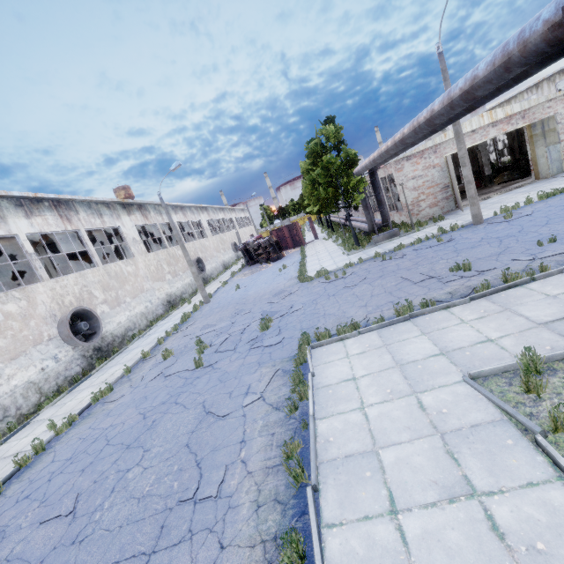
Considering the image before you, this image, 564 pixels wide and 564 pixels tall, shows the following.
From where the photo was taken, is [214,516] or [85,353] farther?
[85,353]

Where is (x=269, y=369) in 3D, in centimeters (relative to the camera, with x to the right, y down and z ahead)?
(-38, 261, 838)

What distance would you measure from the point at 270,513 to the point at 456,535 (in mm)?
2452

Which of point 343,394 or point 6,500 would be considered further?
point 6,500

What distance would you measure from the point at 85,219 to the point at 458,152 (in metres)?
22.8

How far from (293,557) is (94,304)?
18.2 meters

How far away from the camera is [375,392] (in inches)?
229

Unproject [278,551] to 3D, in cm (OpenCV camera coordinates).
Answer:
(-5, 351, 368)

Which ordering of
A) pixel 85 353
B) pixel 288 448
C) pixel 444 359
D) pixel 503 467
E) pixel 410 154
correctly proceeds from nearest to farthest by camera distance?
pixel 503 467
pixel 288 448
pixel 444 359
pixel 85 353
pixel 410 154

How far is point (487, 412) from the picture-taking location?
4449 millimetres

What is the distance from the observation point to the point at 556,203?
44.7 ft

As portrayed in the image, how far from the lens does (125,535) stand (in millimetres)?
4758

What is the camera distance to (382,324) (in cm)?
823

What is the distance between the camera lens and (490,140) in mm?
42438

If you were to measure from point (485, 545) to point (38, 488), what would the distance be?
936 cm

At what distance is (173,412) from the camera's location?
8047 millimetres

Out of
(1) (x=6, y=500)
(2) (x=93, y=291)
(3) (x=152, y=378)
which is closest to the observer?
(1) (x=6, y=500)

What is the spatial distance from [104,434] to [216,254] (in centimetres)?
3399

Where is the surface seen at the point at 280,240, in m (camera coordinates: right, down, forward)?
(-0.18, -5.62, 37.88)

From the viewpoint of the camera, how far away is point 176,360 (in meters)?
11.9

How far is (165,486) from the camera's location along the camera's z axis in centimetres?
549

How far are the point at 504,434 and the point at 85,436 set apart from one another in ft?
34.6

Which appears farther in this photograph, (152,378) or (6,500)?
(152,378)
